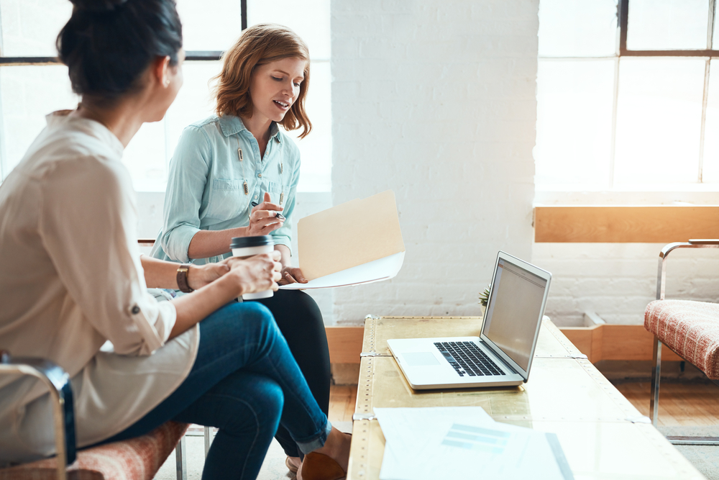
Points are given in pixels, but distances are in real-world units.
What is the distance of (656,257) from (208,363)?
232cm

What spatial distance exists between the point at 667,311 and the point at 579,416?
908mm

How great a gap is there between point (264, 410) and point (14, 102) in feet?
8.18

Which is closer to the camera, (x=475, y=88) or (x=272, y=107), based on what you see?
(x=272, y=107)

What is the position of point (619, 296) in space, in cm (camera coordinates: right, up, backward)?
(126, -28, -248)

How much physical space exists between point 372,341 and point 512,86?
52.6 inches

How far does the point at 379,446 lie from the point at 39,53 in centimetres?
265

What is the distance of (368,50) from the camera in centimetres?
222

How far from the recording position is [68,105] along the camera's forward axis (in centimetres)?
262

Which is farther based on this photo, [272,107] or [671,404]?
[671,404]

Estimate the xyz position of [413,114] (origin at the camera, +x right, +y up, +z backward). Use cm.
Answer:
(24, 56, -225)

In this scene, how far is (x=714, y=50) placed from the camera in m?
2.41

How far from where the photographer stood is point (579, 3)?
243 centimetres

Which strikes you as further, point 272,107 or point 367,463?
point 272,107

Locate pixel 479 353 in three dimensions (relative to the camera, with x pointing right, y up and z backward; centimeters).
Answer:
(33, -31, -138)

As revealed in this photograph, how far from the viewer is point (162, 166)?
2652mm

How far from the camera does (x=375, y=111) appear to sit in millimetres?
2254

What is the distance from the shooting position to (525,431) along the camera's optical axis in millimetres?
956

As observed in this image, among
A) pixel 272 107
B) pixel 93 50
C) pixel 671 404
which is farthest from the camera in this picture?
pixel 671 404

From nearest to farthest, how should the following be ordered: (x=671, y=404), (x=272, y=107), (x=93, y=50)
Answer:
1. (x=93, y=50)
2. (x=272, y=107)
3. (x=671, y=404)

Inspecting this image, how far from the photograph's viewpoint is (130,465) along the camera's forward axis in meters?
0.82

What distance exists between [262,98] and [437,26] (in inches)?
40.7

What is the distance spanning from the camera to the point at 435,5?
7.18ft
